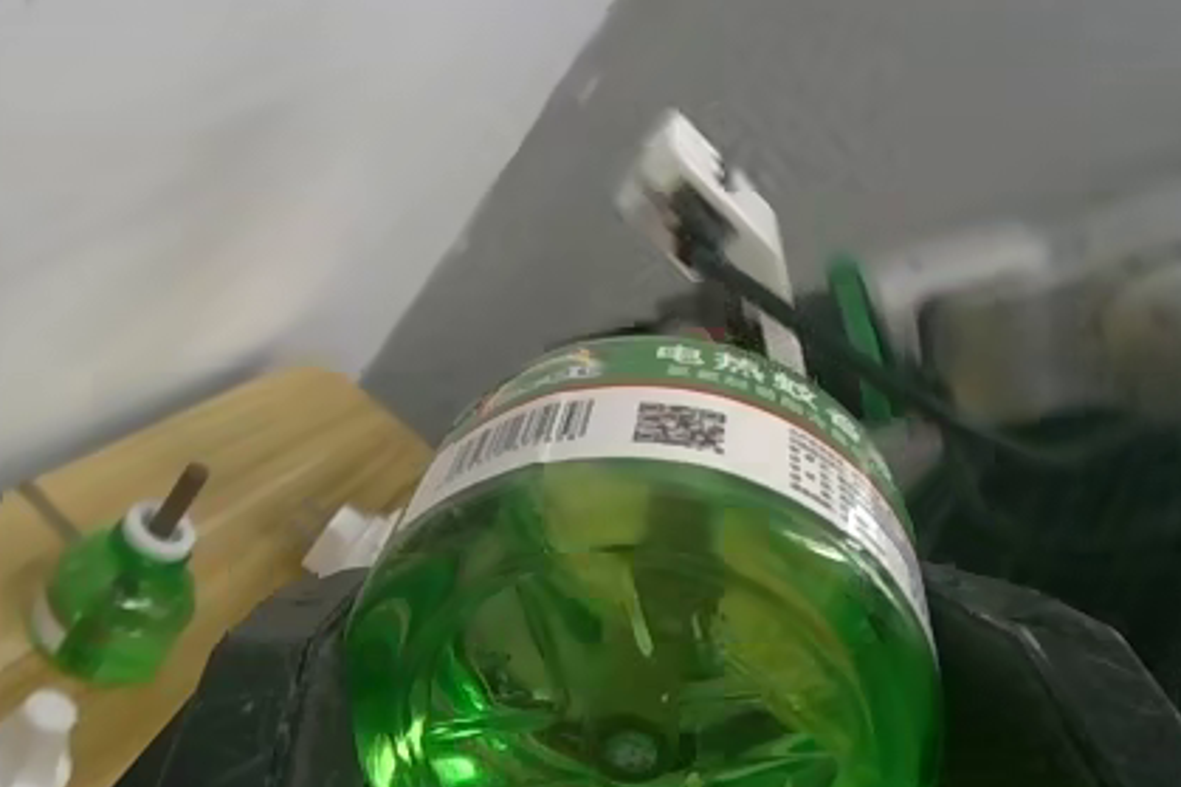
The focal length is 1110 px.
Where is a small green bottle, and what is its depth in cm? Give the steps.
Location: (114, 607)
Edges: (86, 537), (194, 609)
Apparent size = √((194 − 86)² + (609 − 537)²) = 130 px
Real size ≈ 4.0 cm
Distance = focal length × real size ÷ apparent size = 1110 × 4.0 ÷ 130 = 34.2 cm
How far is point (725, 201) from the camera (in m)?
0.316
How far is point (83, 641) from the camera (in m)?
0.340
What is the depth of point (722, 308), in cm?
32.3
